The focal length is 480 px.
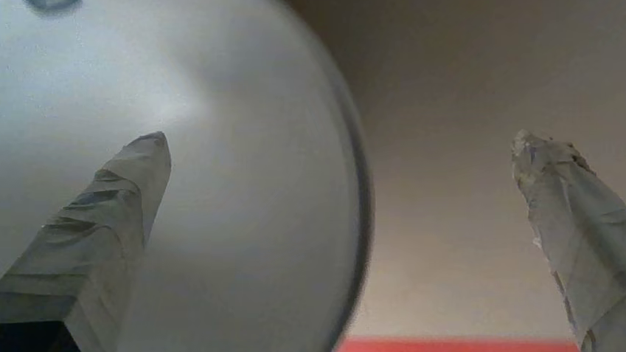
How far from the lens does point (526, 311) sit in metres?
0.153

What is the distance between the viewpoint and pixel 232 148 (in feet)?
0.503

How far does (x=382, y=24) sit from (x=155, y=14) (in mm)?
76

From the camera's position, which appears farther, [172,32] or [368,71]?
[368,71]

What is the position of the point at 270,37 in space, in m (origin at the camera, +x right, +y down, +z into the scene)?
(-0.011, -0.035, 0.119)

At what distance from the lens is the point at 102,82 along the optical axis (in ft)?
0.452

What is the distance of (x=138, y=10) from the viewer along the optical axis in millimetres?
124

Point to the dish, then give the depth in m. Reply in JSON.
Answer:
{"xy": [247, 190], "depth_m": 0.154}

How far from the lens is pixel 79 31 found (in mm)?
127

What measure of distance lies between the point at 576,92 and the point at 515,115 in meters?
0.020

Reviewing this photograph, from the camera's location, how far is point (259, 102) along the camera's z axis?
143mm

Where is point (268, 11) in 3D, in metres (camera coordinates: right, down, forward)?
(-0.011, -0.039, 0.113)

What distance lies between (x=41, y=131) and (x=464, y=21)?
0.445ft

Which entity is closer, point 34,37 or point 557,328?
point 34,37

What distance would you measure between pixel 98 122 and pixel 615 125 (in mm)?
160

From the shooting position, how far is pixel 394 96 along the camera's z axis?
16.1cm

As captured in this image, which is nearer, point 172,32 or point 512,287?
point 172,32

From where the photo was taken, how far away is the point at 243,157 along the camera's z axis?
0.153m
